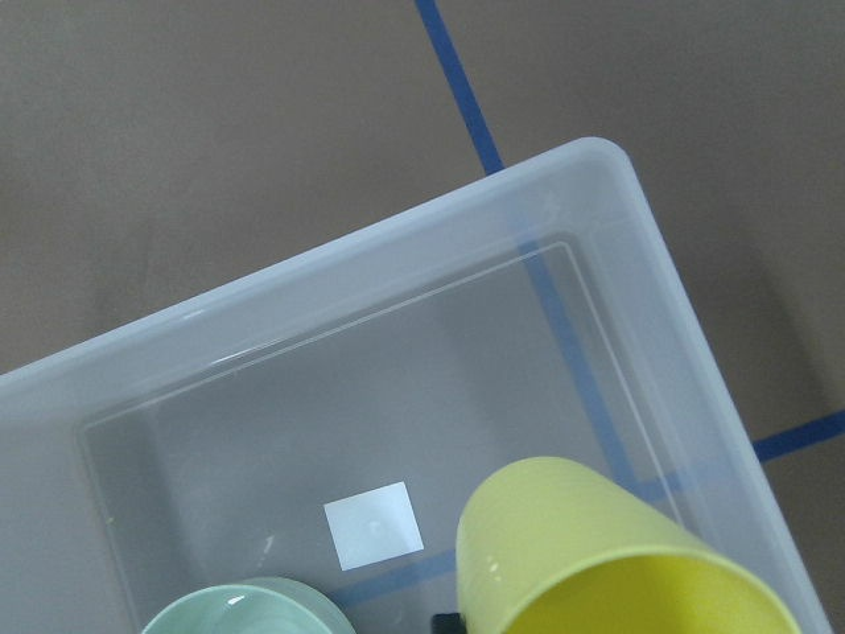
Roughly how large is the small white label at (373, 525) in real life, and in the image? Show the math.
Real size ≈ 4.4 cm
Endpoints: (333, 537), (413, 515)
Size in pixels = √((413 - 333)² + (537 - 515)²) = 83 px
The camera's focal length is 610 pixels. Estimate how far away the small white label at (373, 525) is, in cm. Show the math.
Distance = focal length × real size / size in pixels = 610 × 4.4 / 83 = 32.3 cm
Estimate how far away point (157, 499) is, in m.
0.333
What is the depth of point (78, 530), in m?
0.328
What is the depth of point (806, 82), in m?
0.300
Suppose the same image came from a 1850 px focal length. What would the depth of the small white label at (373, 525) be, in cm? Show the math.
Distance = focal length × real size / size in pixels = 1850 × 4.4 / 83 = 98.1 cm
